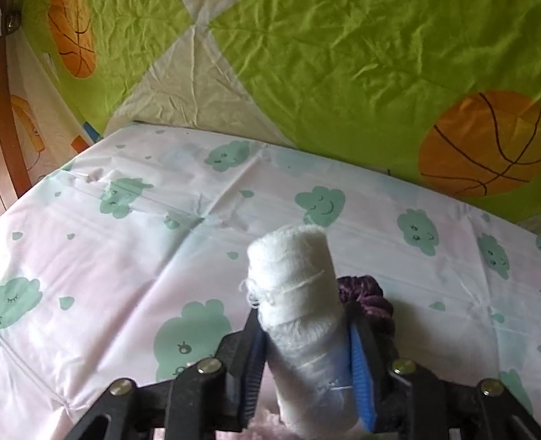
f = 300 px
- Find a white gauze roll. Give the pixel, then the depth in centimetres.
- (296, 292), 9.6 cm
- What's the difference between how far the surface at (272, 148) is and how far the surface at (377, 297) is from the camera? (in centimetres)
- about 17.8 cm
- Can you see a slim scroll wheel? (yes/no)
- no
